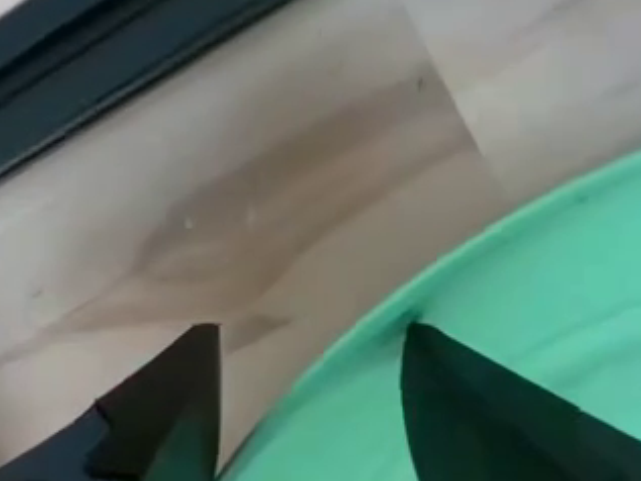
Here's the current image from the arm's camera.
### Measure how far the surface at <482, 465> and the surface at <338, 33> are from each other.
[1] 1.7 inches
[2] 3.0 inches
2

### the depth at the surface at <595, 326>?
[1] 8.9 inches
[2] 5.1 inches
2

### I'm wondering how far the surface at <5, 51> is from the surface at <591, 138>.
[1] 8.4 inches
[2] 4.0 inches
2

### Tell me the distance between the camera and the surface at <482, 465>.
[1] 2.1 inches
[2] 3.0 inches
2

